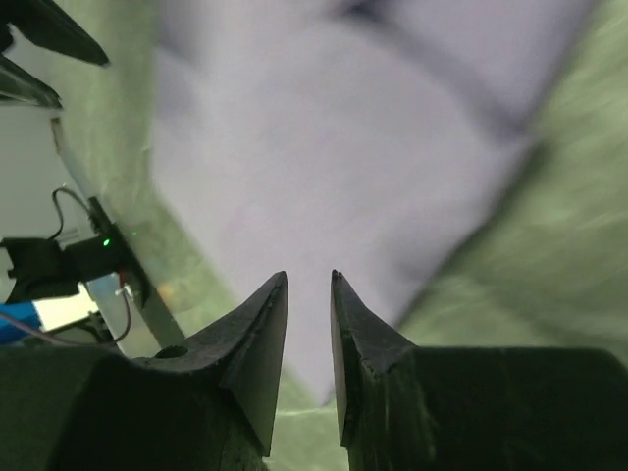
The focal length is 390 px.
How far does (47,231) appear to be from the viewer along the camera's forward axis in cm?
85.3

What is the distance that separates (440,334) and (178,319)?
40.3 centimetres

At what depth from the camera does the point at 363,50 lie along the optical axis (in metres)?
0.151

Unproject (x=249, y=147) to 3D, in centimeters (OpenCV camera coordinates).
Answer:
(-4.4, -5.2, 23.5)

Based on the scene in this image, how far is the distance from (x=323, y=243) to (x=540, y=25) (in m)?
0.138

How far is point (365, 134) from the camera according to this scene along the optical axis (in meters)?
0.165

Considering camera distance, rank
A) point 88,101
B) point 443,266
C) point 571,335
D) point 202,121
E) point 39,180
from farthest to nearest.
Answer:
point 39,180 → point 88,101 → point 202,121 → point 443,266 → point 571,335

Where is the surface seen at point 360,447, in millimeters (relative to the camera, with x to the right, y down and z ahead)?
(7, 40, 71)

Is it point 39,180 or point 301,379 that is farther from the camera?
point 39,180

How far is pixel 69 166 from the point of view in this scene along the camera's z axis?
726mm

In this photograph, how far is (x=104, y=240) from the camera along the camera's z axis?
0.573 meters

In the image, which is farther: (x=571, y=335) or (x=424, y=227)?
(x=424, y=227)

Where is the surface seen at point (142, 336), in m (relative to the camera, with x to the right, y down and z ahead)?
(-0.312, 0.179, 0.670)

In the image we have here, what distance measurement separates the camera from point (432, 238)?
0.157 metres

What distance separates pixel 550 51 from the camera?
106 millimetres

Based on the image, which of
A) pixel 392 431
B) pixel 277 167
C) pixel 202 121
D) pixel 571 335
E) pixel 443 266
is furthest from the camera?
pixel 202 121

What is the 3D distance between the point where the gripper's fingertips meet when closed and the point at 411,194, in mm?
55

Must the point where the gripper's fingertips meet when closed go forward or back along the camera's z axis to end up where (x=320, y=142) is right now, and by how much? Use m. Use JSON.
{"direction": "forward", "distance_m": 0.038}

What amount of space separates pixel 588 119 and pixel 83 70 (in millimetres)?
515

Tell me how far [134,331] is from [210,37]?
2.058 ft

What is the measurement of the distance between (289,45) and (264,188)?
86 millimetres

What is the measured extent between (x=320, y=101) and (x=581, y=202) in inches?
4.49

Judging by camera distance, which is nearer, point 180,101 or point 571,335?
point 571,335

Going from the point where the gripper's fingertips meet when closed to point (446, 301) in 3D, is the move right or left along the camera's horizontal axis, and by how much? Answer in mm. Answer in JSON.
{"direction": "right", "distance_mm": 58}

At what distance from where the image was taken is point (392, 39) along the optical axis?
0.141 m

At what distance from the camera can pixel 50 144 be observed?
72.4 centimetres

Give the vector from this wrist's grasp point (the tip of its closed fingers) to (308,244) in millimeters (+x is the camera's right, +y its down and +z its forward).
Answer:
(-2, -12, 75)
